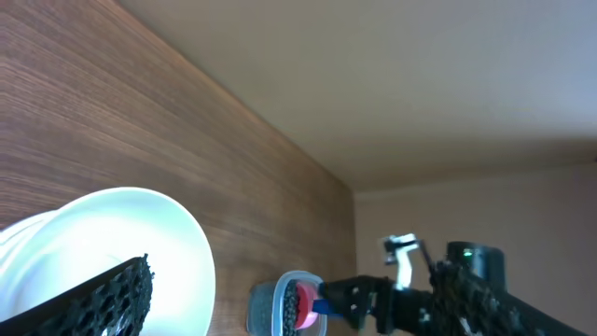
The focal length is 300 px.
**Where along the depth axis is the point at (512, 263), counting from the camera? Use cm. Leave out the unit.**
73.9

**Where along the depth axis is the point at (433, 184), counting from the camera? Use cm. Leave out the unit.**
87.4

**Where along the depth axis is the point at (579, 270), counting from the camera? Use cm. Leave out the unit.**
67.6

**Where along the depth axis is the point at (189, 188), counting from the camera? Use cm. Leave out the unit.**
41.5

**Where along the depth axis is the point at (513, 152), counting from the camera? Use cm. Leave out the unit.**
69.2

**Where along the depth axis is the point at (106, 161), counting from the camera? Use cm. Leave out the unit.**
32.1

